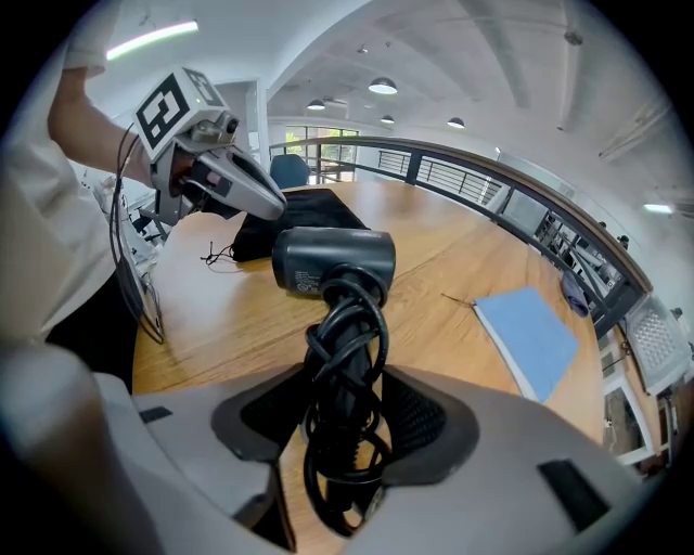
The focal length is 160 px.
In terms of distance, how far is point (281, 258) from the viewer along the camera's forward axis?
4.97 inches

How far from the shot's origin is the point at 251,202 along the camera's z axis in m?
0.140

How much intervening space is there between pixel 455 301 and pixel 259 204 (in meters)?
0.261

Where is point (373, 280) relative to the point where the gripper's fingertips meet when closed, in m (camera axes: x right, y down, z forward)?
(0.028, -0.056, 0.018)

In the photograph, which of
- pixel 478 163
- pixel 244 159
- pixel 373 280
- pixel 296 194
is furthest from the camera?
pixel 478 163

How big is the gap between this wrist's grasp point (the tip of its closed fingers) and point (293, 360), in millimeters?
49

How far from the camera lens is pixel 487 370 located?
127 millimetres

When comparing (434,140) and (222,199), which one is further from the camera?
(434,140)

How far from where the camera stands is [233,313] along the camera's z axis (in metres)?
0.159

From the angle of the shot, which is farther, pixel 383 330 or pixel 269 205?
pixel 269 205

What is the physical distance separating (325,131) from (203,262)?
629.8 cm

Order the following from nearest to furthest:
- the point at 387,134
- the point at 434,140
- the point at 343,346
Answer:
the point at 343,346 → the point at 434,140 → the point at 387,134

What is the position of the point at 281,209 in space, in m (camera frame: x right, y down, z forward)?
(-0.071, -0.081, 0.164)

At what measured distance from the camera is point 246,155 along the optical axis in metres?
0.154

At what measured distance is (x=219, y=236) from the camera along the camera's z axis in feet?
0.898

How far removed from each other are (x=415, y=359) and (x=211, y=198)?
0.299 metres

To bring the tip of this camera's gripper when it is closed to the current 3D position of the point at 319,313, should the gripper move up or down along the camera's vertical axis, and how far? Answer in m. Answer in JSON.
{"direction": "up", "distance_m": 0.021}

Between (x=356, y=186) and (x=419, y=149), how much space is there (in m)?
0.530

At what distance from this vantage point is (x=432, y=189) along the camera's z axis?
2.579ft

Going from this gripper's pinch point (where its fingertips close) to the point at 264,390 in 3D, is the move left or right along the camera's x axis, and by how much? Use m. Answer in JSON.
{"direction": "left", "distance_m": 0.029}

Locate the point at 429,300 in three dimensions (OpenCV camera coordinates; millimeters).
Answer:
(106, 22, 192)

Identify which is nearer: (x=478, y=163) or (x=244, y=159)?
(x=244, y=159)

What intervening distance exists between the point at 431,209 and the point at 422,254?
12.02 inches

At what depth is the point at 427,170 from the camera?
4.828m

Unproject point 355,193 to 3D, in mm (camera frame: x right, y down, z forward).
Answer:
(31, -301, 505)

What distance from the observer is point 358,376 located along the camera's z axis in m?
0.085

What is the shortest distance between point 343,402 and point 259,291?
159 millimetres
